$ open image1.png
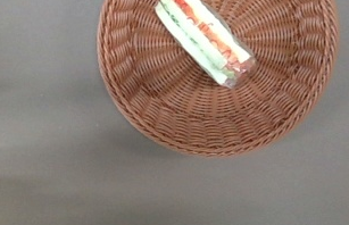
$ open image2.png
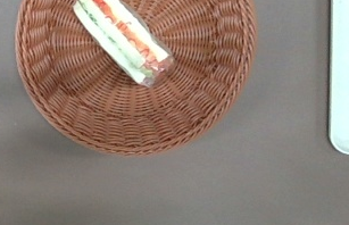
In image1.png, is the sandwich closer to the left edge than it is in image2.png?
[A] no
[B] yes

A

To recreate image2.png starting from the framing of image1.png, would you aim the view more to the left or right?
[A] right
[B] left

A

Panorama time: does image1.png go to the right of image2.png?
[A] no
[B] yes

A

